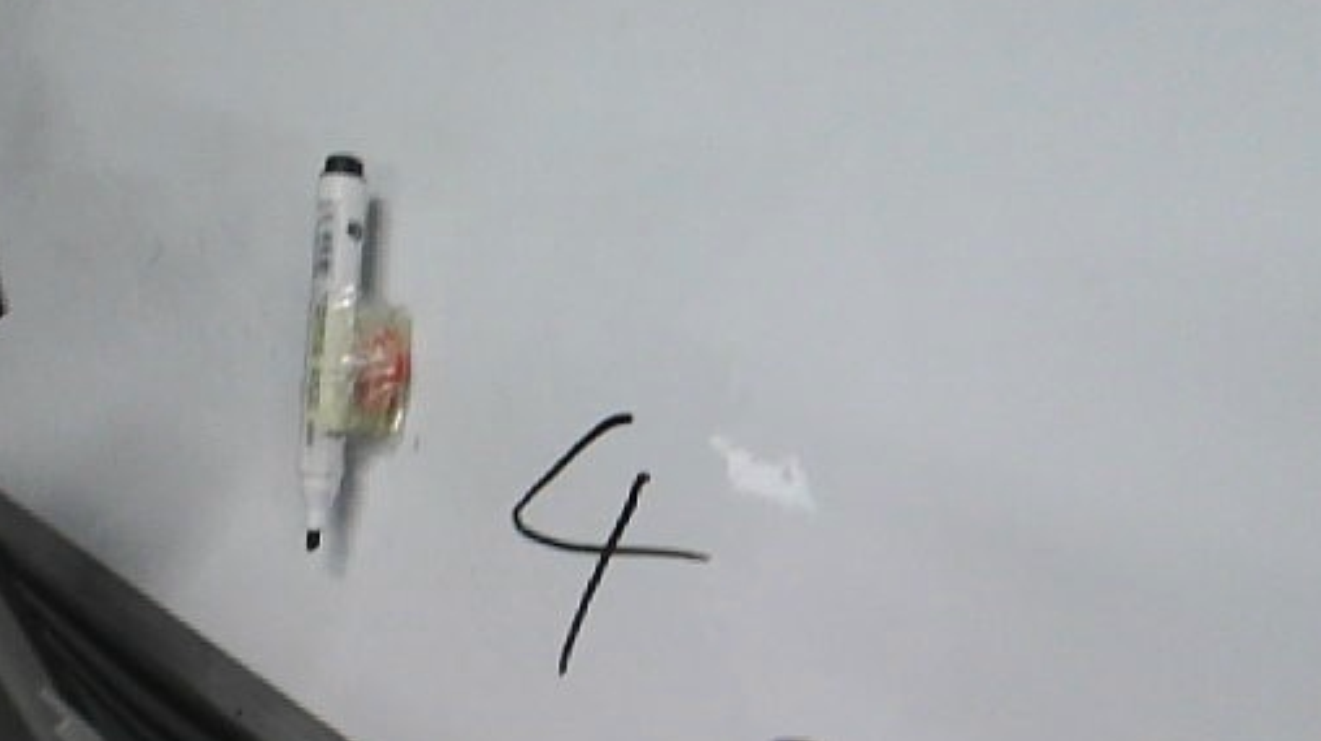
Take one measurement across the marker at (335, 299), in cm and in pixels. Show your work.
Actual span: about 13.3 cm
Edge pixels: (317, 547), (346, 156)
Span in the image = sqrt((346 - 317)^2 + (547 - 156)^2) = 392 px
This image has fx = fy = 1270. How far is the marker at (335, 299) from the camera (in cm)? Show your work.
Distance = focal length * actual span / span in the image = 1270 * 13.3 / 392 = 43.1 cm
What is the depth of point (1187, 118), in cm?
28.4
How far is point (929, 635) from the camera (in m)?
0.31
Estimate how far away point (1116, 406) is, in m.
0.29
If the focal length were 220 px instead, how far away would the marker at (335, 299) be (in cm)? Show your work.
Distance = focal length * actual span / span in the image = 220 * 13.3 / 392 = 7.5 cm
